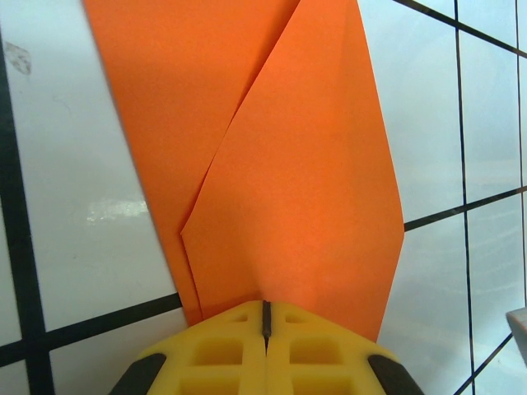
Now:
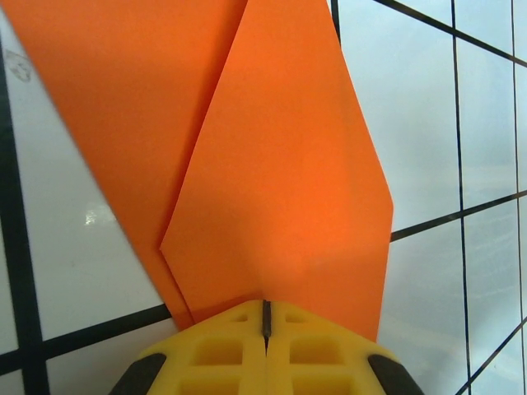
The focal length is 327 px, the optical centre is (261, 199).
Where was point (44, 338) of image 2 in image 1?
[48, 329]
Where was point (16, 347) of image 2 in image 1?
[19, 338]
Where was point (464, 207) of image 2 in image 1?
[467, 201]
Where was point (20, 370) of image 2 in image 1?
[23, 361]
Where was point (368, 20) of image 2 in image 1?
[370, 12]
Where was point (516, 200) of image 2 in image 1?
[520, 194]
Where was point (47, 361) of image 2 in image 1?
[50, 352]
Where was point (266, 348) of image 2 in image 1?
on the gripper
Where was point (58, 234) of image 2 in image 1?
[59, 226]
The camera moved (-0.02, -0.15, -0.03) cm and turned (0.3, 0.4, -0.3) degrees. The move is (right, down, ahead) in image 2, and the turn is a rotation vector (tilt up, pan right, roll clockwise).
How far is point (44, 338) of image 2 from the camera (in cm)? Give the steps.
In image 1: (48, 329)
Lens distortion: small
Without the rotation = (48, 329) rotated by (-0.3, -0.4, 0.3) degrees = (44, 330)
Disparity in y = 330 - 338 = -8 px, too small to triangulate
Estimated depth ≈ 6.5 cm
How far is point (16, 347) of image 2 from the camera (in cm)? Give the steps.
In image 1: (19, 338)
Lens distortion: small
Without the rotation = (19, 338) rotated by (-0.3, -0.4, 0.3) degrees = (14, 339)
Disparity in y = 339 - 347 = -8 px, too small to triangulate
Estimated depth ≈ 6.2 cm
